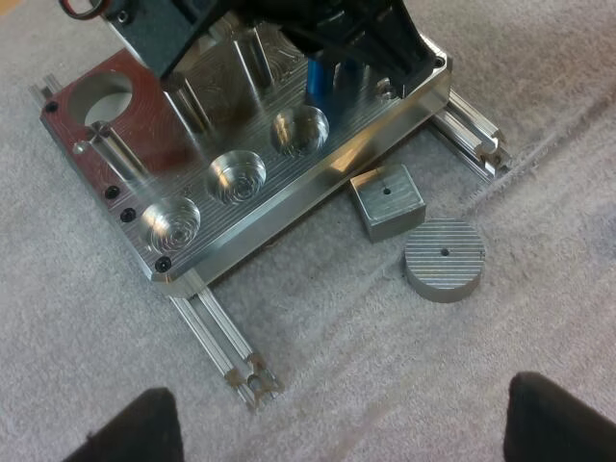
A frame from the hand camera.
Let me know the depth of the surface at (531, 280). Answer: 384 mm.
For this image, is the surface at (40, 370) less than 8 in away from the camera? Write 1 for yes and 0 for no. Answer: 0
